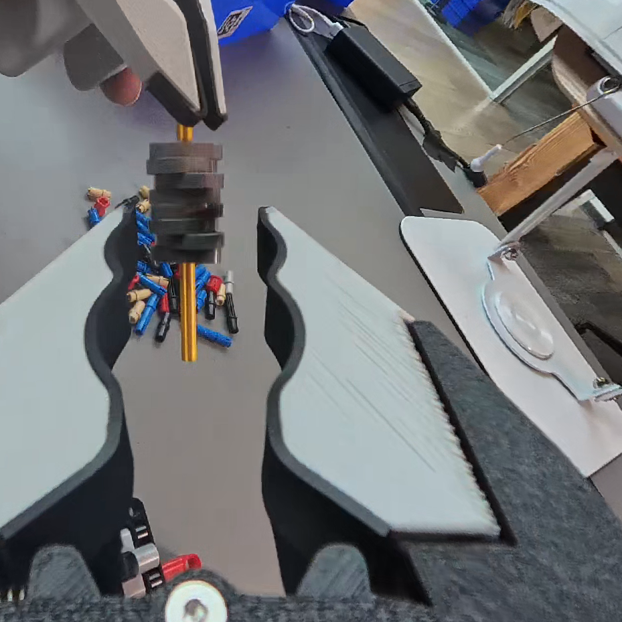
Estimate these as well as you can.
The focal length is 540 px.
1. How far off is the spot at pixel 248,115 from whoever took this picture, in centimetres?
41.4 cm
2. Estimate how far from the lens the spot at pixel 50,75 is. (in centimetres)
29.1 cm
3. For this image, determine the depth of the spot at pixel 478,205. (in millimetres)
617 mm
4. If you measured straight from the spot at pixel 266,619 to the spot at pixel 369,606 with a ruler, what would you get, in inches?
0.4 in
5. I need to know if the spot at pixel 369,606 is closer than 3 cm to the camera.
nope
